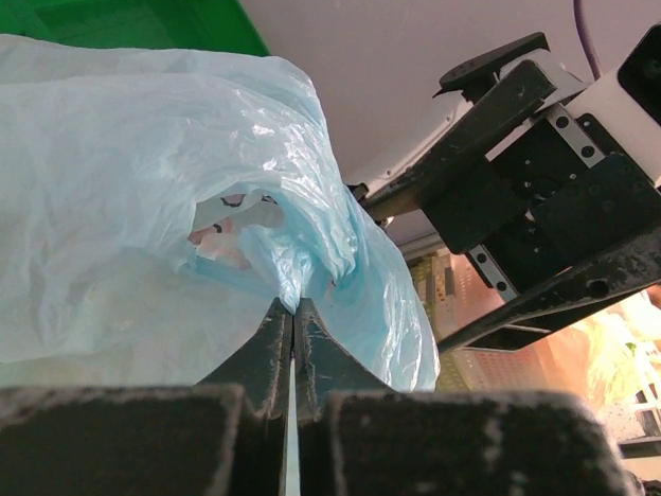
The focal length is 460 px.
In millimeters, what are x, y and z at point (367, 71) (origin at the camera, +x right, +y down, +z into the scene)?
(57, -282, 734)

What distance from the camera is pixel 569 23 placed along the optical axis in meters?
0.65

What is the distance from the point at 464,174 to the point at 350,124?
0.55 metres

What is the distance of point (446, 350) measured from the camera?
20.8cm

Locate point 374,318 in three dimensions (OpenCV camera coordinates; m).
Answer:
(0.015, 0.025, 0.165)

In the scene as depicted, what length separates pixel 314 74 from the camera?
749 mm

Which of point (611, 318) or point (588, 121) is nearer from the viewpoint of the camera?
point (588, 121)

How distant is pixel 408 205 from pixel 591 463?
0.24 m

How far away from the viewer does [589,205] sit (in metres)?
0.23

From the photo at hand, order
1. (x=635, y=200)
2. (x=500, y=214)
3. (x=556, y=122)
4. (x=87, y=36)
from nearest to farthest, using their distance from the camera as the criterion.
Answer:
(x=635, y=200)
(x=556, y=122)
(x=500, y=214)
(x=87, y=36)

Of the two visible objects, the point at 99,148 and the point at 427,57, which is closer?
the point at 99,148

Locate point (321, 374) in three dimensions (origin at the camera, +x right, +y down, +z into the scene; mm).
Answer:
(-2, 23, 85)

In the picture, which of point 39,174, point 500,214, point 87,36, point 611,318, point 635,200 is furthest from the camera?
point 611,318

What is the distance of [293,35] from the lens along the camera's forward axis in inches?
28.23

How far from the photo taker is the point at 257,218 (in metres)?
0.16

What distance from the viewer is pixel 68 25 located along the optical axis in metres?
0.42

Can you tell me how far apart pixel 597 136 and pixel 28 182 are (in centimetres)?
25.3

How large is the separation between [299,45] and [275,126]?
62.5cm

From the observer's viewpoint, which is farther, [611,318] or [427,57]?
[611,318]

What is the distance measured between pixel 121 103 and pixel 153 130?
1.8 cm

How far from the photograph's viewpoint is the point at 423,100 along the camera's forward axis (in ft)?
2.45

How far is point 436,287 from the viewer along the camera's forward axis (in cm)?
84.8

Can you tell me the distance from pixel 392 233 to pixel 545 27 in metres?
0.41
